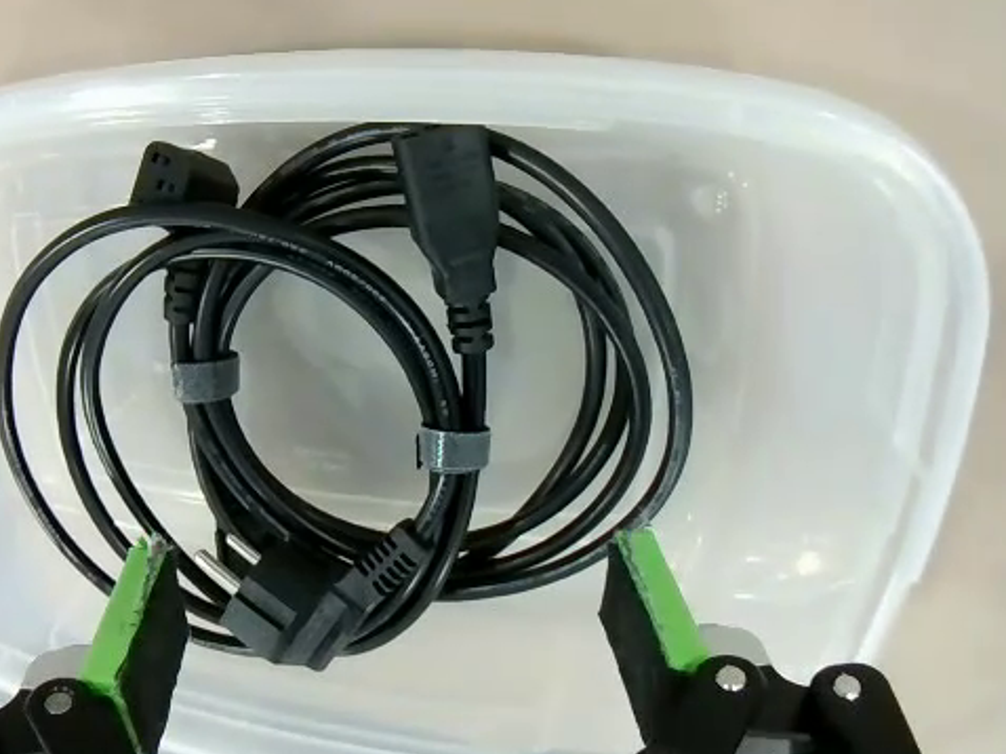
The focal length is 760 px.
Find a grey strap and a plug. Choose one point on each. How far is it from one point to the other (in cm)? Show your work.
Grey strap: at (445, 449), depth ~ 20.3 cm
Plug: at (445, 163), depth ~ 18.0 cm
Offset across the image ~ 7.1 cm
Depth offset = 20.3 - 18.0 = 2.3 cm
Total distance = sqrt(offset across the image**2 + depth offset**2) = sqrt(7.1**2 + 2.3**2) = 7.5 cm
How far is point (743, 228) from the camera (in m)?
0.218
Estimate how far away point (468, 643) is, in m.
0.301
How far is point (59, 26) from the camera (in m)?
0.243
